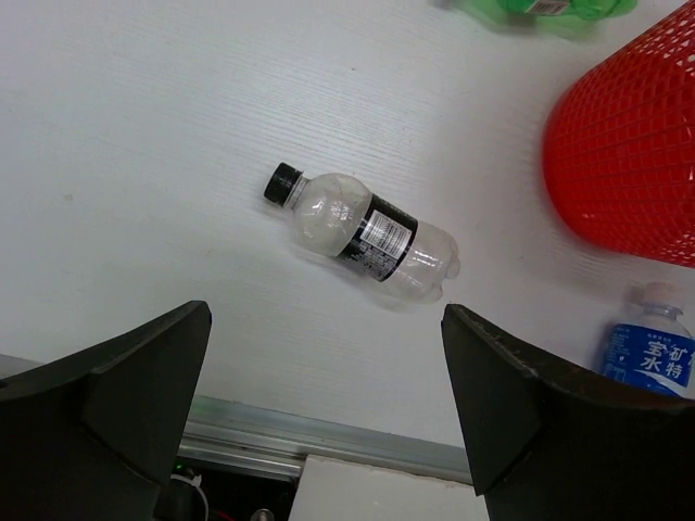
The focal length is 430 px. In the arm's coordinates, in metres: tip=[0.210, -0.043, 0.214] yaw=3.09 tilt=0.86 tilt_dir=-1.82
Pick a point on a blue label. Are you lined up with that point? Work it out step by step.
Blue label: pixel (647, 358)
Going straight down, the gripper lands at: (278, 274)
Error right in the image ≈ 0.312 m
Error up in the image ≈ -0.073 m
Image right, in the arm's axes = (cos(yaw), sin(yaw)) = (cos(3.09), sin(3.09)) = (-0.999, 0.052)
Image up, in the arm's axes = (-sin(yaw), cos(yaw)) = (-0.052, -0.999)
Move = error right · image right + error up · image up = 0.312 · (-0.999, 0.052) + (-0.073) · (-0.052, -0.999) = (-0.308, 0.089) m
Goal = tip + move = (0.210, -0.043) + (-0.308, 0.089) = (-0.098, 0.046) m
Length of the move = √((-0.308)² + 0.089²) = 0.321 m
Lined up (within 0.02 m)? 0.321 ≥ 0.02, so no
